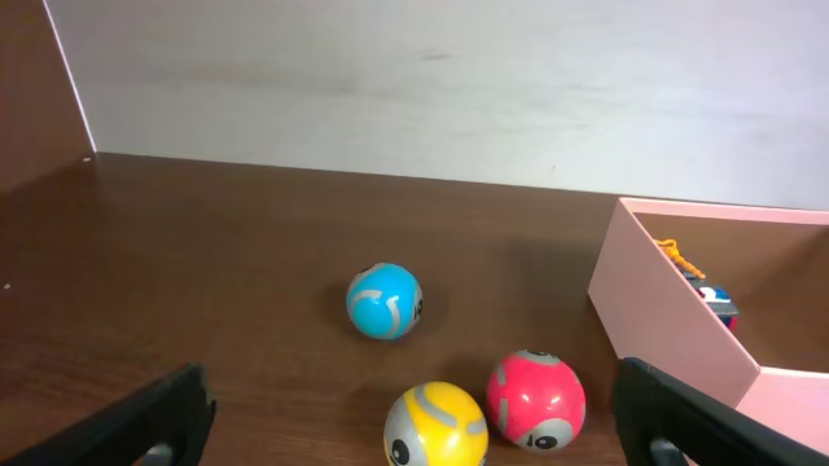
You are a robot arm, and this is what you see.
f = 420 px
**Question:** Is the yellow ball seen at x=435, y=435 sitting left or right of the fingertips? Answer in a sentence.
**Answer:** The yellow ball seen at x=435, y=435 is positioned to the gripper's right.

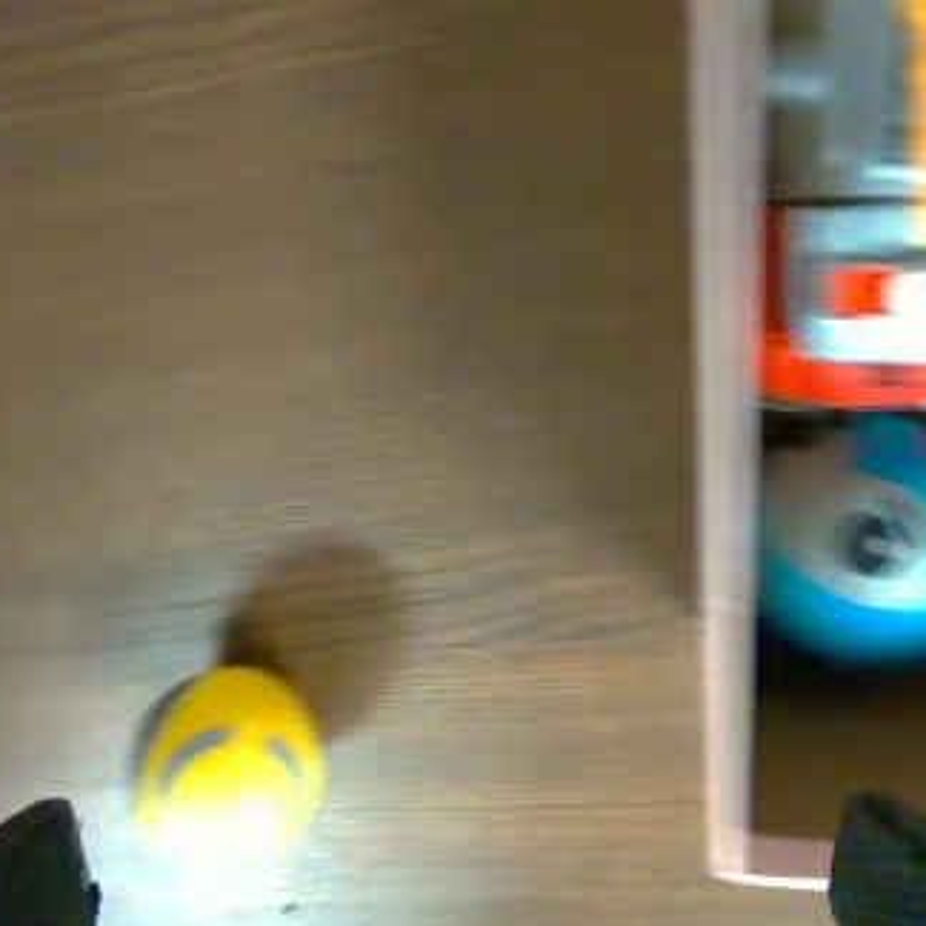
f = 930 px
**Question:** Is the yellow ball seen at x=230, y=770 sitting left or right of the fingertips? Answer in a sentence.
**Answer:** The yellow ball seen at x=230, y=770 is positioned to the gripper's left.

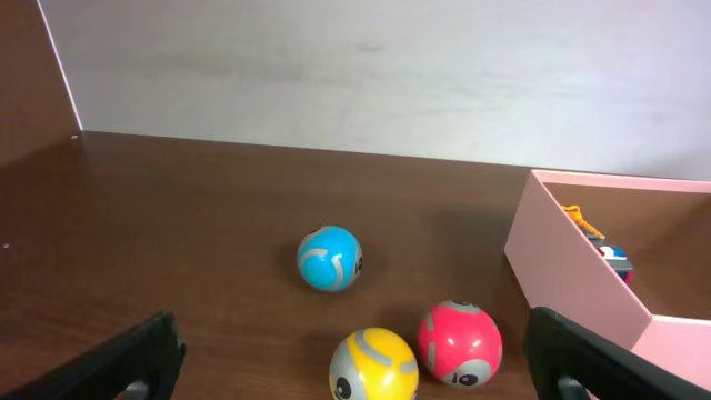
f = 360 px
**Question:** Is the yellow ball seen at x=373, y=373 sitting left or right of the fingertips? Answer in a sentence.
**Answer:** The yellow ball seen at x=373, y=373 is positioned to the gripper's right.

